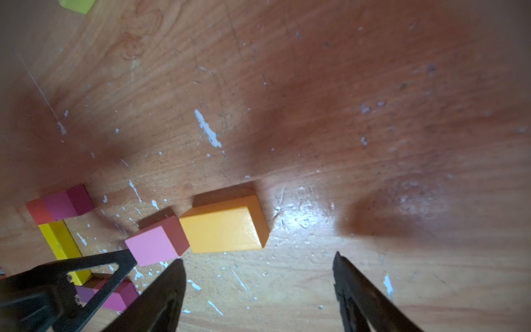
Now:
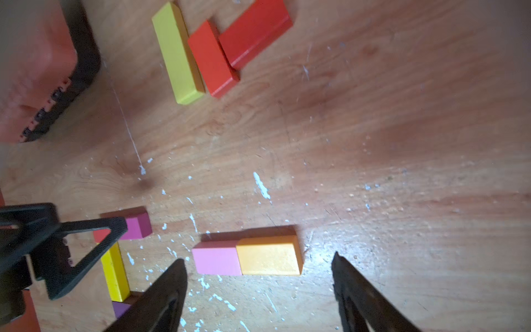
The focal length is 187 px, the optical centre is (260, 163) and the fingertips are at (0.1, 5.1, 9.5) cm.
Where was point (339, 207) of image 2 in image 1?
[321, 148]
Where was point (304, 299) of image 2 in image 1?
[278, 275]
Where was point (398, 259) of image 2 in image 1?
[410, 217]
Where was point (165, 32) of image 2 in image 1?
out of view
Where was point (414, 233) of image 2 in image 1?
[438, 176]
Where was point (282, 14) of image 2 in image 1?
out of view
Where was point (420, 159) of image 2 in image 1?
[461, 43]
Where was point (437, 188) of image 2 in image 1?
[491, 93]
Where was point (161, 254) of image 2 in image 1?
[110, 231]
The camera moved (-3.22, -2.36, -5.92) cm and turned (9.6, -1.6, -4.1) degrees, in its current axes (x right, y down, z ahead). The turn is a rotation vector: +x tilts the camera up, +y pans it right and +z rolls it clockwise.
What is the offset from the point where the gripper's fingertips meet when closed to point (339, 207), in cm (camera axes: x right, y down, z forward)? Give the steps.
Match in image 1: (321, 148)
Lens distortion: small, but non-square pixels can throw off triangulation
Estimated depth ≈ 16.1 cm
Right of the camera ≈ 6.8 cm
Down from the camera ≈ 3.6 cm
Offset = (right, down, depth) - fingertips = (6.8, 3.6, 16.1) - (0.1, 5.1, 9.5) = (6.7, -1.5, 6.6) cm
If I closed now, would that point be between the fingertips? no
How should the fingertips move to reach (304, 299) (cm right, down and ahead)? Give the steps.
Match in image 1: (278, 275)
Lens distortion: small
With the camera's turn undone = (278, 275) rotated by (-9.6, 1.6, 4.1) degrees = (276, 325)
Shift in x = 276 - 304 = -28 px
Pixels from centre = 276 - 260 = 16 px
Depth = (focal length · move right - pixels from centre · move ahead) / shift = (187 · (-3.22) - 16 · (-5.92)) / (-28) = (-602.14 - (-94.72)) / (-28) = -507.42 / (-28) = 18.1 cm
Right of the camera ≈ 4.3 cm
Down from the camera ≈ 12.4 cm
Offset = (right, down, depth) - fingertips = (4.3, 12.4, 18.1) - (0.1, 5.1, 9.5) = (4.2, 7.3, 8.6) cm
If I closed now, would that point be between the fingertips? no
